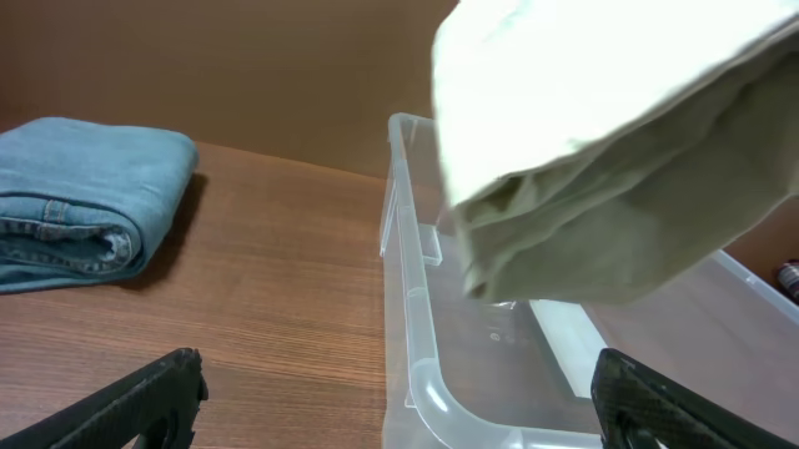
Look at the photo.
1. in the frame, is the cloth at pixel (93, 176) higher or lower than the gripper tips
The cloth at pixel (93, 176) is higher in the frame.
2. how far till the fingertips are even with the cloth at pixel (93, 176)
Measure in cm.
Something like 27.1 centimeters.
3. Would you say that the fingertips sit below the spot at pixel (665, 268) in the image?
Yes.
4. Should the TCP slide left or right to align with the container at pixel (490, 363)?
Looks like right.
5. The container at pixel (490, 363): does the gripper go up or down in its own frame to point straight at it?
Shift down.
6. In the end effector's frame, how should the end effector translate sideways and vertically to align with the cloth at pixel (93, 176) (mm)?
Move 277 millimeters left and 46 millimeters down.
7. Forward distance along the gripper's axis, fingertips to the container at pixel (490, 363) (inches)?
7.3 inches from the fingertips.
